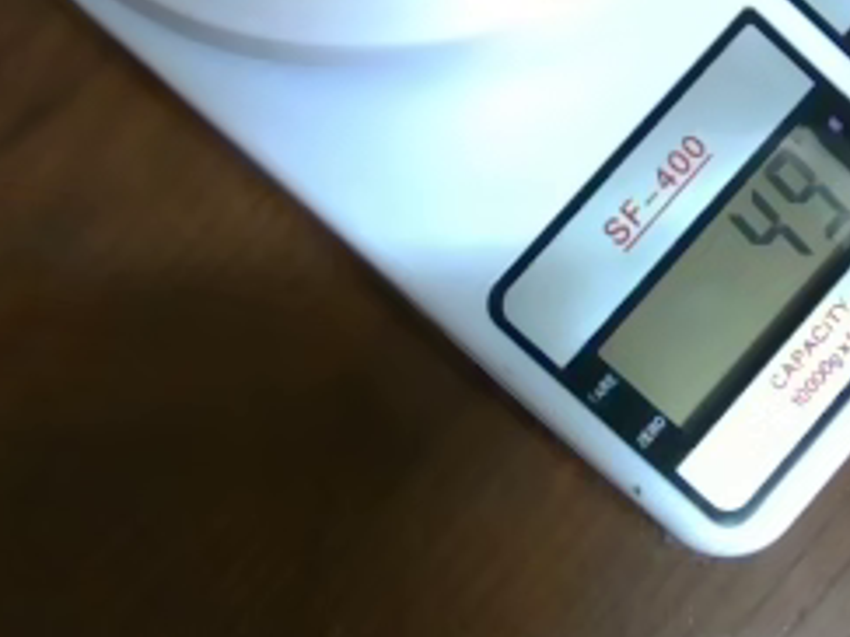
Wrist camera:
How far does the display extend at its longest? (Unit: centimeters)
5.0cm

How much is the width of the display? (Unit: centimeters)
1.9cm

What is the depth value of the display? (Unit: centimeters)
18.2cm

